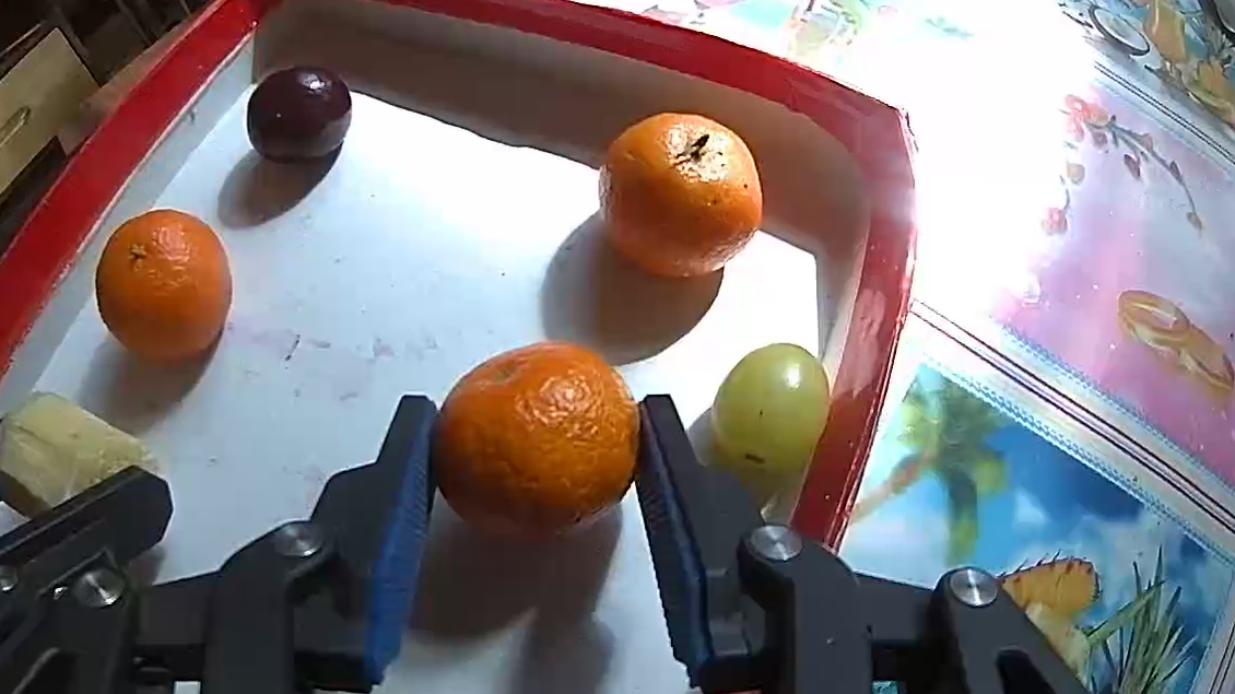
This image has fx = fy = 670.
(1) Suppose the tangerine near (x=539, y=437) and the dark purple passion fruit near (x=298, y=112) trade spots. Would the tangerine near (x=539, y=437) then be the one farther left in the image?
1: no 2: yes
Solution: 2
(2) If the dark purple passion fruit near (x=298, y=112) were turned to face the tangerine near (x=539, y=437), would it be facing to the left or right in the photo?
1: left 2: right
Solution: 2
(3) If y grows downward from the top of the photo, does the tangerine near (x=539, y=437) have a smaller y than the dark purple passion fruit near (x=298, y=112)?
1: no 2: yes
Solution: 1
